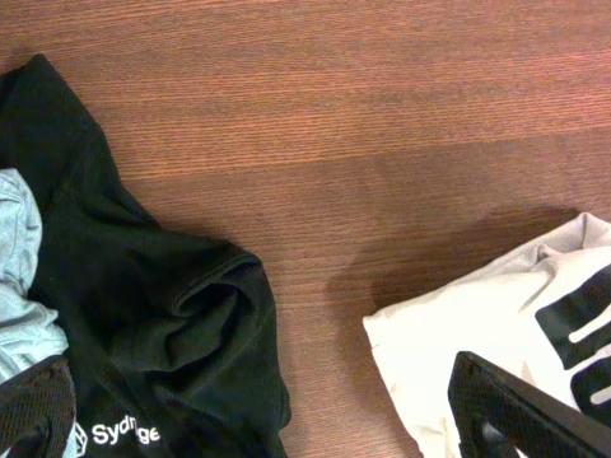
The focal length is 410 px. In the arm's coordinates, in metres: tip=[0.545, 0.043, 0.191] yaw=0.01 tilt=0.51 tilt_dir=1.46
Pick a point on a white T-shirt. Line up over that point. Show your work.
White T-shirt: pixel (556, 312)
Spot straight below the gripper: (244, 295)
Error right in the image: about 0.203 m
Error up in the image: about -0.010 m
Image right, in the arm's axes = (cos(yaw), sin(yaw)) = (cos(0.01), sin(0.01)) = (1.000, 0.010)
Image up, in the arm's axes = (-sin(yaw), cos(yaw)) = (-0.010, 1.000)
Move = error right * image right + error up * image up = 0.203 * (1.000, 0.010) + (-0.010) * (-0.010, 1.000) = (0.203, -0.008) m
Target = tip + move = (0.545, 0.043) + (0.203, -0.008) = (0.748, 0.035) m
Distance to move = sqrt(0.203^2 + (-0.008)^2) = 0.203 m
Lined up before the move (within 0.02 m)? 0.203 >= 0.02, so no
